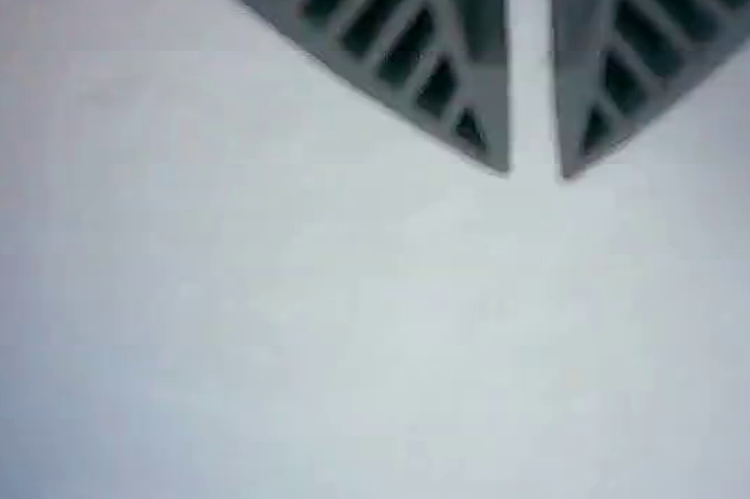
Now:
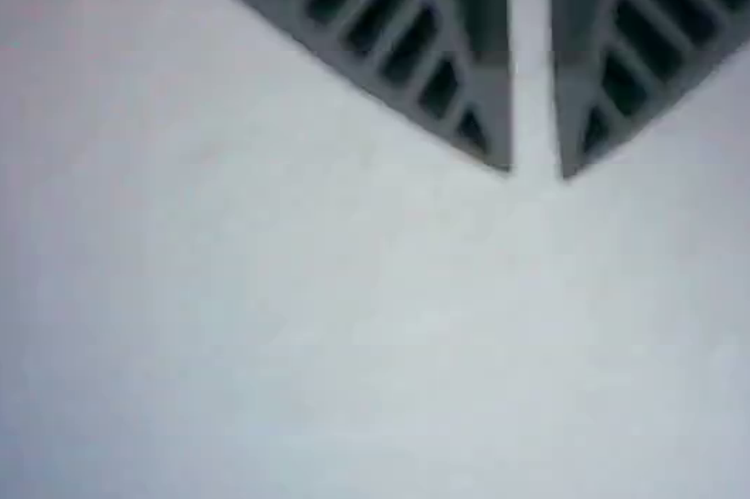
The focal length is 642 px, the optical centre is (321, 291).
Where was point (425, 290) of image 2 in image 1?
[486, 325]
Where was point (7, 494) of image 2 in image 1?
[43, 428]
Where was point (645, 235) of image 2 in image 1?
[704, 323]
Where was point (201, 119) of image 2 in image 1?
[299, 105]
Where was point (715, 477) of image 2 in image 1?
out of view
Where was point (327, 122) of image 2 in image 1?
[420, 138]
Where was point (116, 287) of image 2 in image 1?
[186, 250]
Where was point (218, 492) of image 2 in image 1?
[251, 475]
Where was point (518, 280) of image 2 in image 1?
[577, 338]
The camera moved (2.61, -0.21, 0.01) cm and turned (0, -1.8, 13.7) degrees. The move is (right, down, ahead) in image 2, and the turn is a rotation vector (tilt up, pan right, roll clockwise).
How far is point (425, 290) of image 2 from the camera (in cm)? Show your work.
In image 1: (486, 325)
Lens distortion: small
With the camera's turn undone = (486, 325) rotated by (0, 1.8, -13.7) degrees = (511, 282)
Shift in x = 511 - 425 = 86 px
Pixels from centre = 511 - 321 = 190 px
Depth = (focal length · move right - pixels from centre · move ahead) / shift = (642 · 2.61 - 190 · 0.01) / 86 = (1675.62 - 1.9) / 86 = 1673.72 / 86 = 19.5 cm
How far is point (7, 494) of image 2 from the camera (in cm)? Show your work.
In image 1: (43, 428)
Lens distortion: small
With the camera's turn undone = (43, 428) rotated by (0, 1.8, -13.7) degrees = (106, 485)
Shift in x = 106 - 7 = 99 px
Pixels from centre = 106 - 321 = -215 px
Depth = (focal length · move right - pixels from centre · move ahead) / shift = (642 · 2.61 - (-215) · 0.01) / 99 = (1675.62 - (-2.15)) / 99 = 1677.77 / 99 = 16.9 cm
